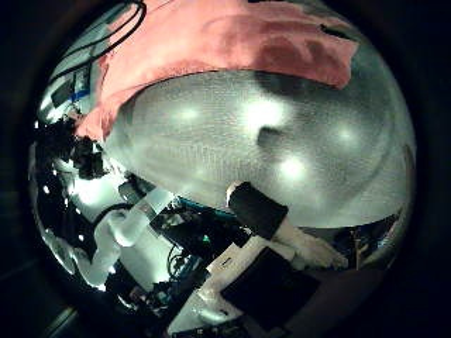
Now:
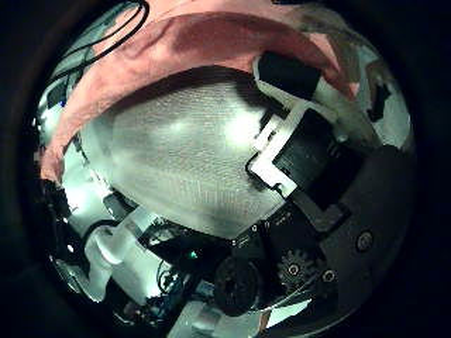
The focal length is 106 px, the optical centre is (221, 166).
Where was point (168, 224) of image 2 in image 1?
[182, 208]
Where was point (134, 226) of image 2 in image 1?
[148, 207]
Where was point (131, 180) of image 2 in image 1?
[149, 159]
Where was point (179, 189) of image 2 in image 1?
[199, 161]
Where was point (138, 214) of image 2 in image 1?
[153, 196]
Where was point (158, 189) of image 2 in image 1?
[177, 164]
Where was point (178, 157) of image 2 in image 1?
[200, 125]
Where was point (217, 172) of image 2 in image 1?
[240, 138]
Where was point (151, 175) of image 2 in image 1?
[170, 149]
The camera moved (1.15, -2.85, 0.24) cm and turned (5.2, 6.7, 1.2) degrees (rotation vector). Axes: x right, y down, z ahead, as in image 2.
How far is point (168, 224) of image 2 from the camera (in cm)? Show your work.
In image 1: (182, 208)
Lens distortion: too large to triangulate
Depth ≈ 46.1 cm
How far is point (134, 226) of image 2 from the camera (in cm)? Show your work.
In image 1: (148, 207)
Lens distortion: too large to triangulate
Depth ≈ 30.4 cm
